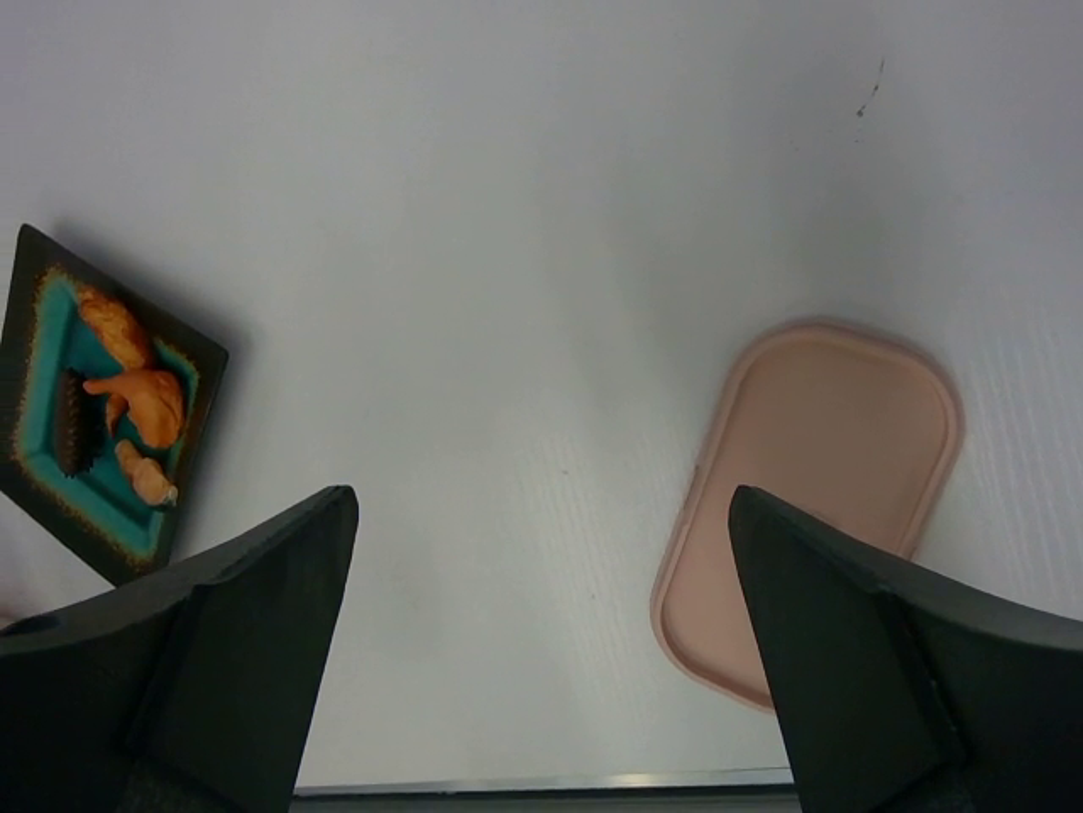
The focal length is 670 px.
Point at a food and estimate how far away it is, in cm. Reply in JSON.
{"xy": [153, 393], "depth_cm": 41.6}
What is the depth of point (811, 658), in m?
0.104
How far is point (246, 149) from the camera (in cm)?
40.7
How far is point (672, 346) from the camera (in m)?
0.325
